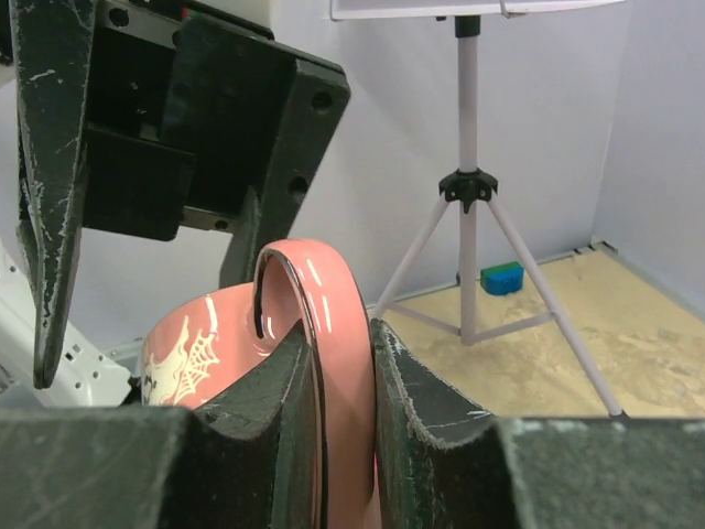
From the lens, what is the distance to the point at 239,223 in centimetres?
18.8

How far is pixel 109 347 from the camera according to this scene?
768 mm

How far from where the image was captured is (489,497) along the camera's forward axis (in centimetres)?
3.6

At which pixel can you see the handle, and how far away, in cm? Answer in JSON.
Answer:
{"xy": [314, 293], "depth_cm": 12.0}

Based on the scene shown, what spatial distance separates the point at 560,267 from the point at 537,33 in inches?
14.44

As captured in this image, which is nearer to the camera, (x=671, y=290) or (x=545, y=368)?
(x=545, y=368)

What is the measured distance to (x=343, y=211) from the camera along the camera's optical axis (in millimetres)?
750

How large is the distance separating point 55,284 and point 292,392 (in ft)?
0.332

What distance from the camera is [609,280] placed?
29.93 inches

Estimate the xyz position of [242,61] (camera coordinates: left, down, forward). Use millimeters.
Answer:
(39, -72, 169)

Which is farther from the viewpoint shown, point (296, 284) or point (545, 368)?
point (545, 368)

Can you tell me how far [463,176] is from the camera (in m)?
0.522

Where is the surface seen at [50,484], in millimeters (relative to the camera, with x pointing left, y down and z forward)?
(20, 14, 31)

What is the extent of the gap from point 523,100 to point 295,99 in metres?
0.654

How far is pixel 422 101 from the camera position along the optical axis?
69.6 centimetres

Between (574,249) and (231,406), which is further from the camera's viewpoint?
(574,249)

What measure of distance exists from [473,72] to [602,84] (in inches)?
15.31

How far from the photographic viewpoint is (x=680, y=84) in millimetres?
649
